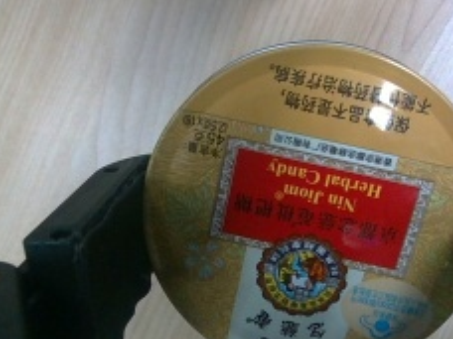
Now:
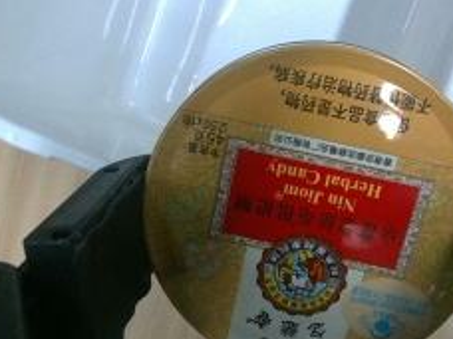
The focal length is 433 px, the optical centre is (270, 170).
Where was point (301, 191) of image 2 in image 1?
moved
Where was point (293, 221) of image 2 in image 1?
moved
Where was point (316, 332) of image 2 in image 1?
moved
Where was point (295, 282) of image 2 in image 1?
moved
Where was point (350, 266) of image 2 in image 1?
moved
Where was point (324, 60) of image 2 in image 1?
moved
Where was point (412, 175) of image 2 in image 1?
moved
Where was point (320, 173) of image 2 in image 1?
moved
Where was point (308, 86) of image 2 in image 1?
moved
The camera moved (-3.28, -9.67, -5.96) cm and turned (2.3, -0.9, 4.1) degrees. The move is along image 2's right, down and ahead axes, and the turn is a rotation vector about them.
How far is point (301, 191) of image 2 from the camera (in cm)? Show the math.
Match in image 1: it moved, so can't triangulate
Estimated depth ≈ 8.4 cm
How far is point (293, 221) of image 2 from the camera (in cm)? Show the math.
Match in image 1: it moved, so can't triangulate
Estimated depth ≈ 8.5 cm
